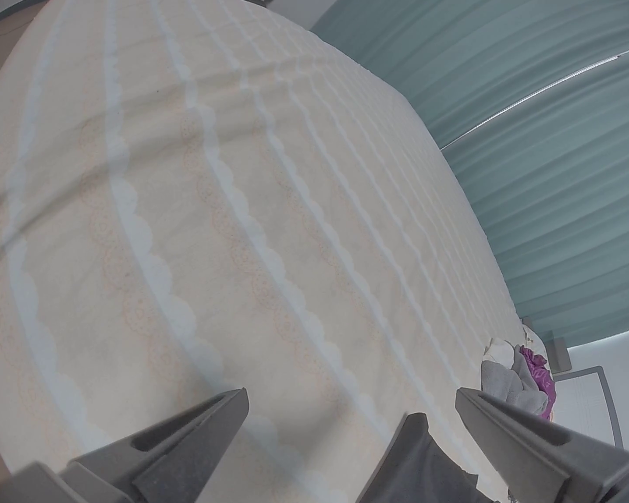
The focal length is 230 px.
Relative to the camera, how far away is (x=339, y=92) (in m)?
0.43

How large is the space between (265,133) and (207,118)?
2.45 inches

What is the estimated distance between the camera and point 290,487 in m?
0.10

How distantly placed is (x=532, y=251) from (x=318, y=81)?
1.54 metres

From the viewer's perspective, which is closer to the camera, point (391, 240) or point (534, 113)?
point (391, 240)

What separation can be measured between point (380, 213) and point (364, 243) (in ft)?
0.26

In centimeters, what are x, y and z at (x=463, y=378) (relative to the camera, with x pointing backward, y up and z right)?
(-28.1, -20.3, 24.0)

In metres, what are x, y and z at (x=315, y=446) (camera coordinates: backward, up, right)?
(-0.126, -0.136, -0.004)

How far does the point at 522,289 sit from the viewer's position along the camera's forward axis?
3.730 feet

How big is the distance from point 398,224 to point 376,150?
17.2 centimetres

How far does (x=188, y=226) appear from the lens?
149mm

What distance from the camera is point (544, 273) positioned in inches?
39.72

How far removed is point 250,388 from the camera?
0.13m

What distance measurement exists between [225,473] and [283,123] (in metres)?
0.33

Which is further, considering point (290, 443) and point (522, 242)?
point (522, 242)

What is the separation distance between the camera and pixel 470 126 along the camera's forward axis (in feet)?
3.69

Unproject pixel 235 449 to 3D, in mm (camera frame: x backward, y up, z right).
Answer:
(-101, -113, -52)

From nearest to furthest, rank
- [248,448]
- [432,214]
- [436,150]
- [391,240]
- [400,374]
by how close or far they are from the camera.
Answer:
[248,448], [400,374], [391,240], [432,214], [436,150]

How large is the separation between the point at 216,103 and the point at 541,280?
180.5cm

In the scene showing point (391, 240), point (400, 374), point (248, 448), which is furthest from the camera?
point (391, 240)

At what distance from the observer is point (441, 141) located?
127.5 cm

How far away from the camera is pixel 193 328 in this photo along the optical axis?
0.408 feet
